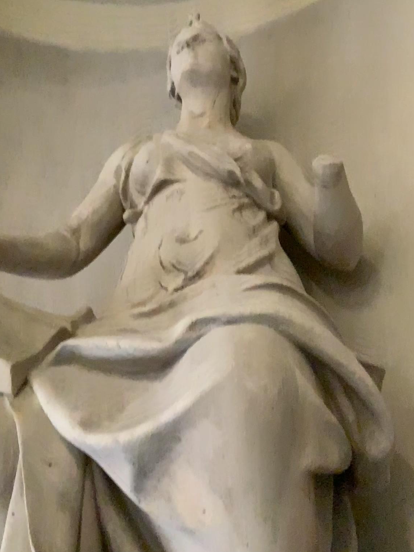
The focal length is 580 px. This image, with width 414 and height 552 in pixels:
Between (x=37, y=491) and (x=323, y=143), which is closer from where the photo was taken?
(x=37, y=491)

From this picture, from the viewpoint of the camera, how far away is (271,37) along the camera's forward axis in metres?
3.41

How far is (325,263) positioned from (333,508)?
1148mm

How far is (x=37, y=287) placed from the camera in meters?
2.34

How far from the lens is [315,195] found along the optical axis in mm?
2094

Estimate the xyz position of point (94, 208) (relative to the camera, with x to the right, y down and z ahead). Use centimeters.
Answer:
(-46, -27, 236)

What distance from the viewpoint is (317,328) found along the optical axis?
1.34 meters

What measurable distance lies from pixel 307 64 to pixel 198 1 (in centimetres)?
104

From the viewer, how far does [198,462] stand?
3.60 ft

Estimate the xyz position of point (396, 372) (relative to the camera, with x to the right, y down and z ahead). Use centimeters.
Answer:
(71, 36, 221)

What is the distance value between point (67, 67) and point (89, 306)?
1.82 meters

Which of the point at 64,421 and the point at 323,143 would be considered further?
the point at 323,143

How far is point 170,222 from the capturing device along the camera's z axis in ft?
6.77

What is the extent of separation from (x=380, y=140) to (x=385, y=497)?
1531 millimetres

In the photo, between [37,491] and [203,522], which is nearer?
[203,522]

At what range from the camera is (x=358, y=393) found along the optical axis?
4.41ft

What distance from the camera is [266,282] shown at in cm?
160

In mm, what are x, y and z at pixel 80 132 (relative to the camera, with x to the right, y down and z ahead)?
(-722, -821, 3309)

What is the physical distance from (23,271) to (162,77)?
1996mm

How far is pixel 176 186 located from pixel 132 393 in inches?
41.7

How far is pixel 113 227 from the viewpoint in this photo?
2424 millimetres

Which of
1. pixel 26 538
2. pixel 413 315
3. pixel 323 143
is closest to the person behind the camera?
pixel 26 538

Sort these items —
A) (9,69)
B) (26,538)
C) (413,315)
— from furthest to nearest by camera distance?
(9,69) > (413,315) > (26,538)
